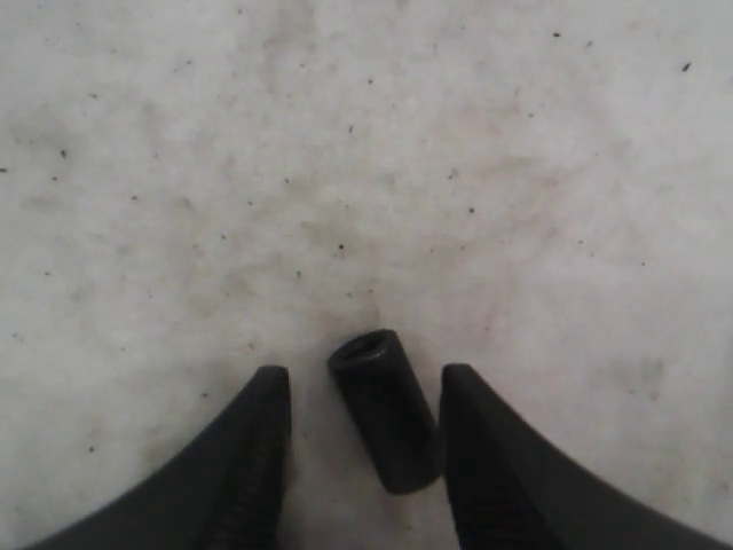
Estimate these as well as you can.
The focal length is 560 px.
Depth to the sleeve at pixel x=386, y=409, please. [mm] around 126 millimetres
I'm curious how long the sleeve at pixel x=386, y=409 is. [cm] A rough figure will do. around 4 centimetres
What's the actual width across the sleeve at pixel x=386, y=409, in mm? around 17 millimetres
